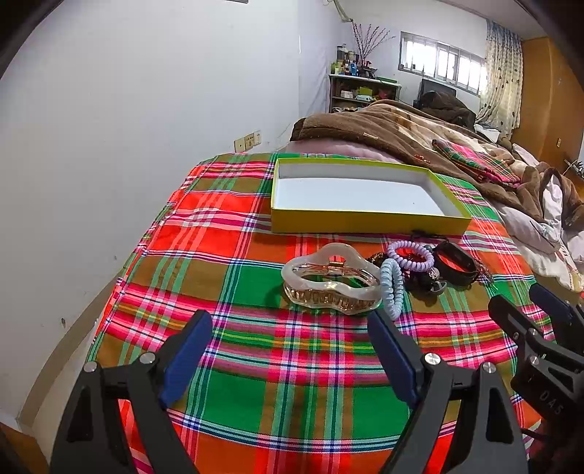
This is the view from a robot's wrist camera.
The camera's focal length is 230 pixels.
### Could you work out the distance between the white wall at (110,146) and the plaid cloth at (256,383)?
85.8 centimeters

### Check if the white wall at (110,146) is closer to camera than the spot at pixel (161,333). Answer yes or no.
No

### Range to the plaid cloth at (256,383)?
14.4 centimeters

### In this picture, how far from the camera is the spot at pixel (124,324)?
17.1 centimeters

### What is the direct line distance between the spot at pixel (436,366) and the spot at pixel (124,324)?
24.6 centimeters

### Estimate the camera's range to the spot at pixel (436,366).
6.2 centimeters

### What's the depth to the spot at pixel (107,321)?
17.0 centimeters

